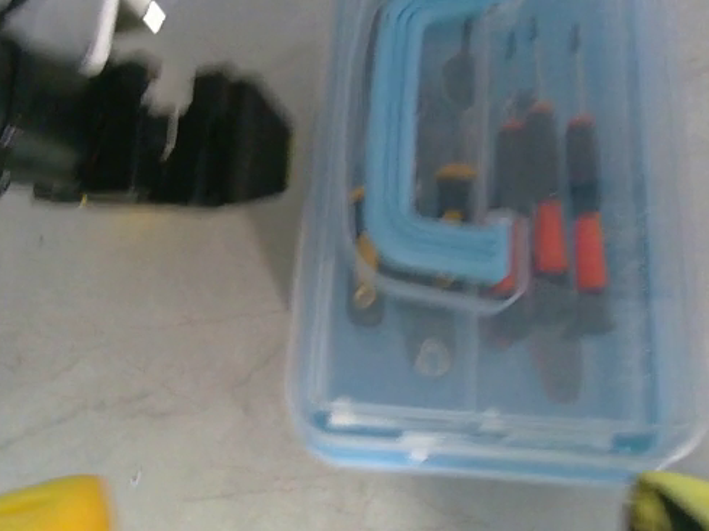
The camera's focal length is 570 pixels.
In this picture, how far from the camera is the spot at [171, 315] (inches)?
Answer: 13.5 inches
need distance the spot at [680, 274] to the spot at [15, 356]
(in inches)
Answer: 15.6 inches
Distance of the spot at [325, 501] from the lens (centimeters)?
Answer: 29.9 centimeters
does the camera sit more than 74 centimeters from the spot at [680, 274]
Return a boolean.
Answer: false
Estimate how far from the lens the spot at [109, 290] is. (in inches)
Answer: 13.9 inches
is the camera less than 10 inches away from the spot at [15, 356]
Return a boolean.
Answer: false
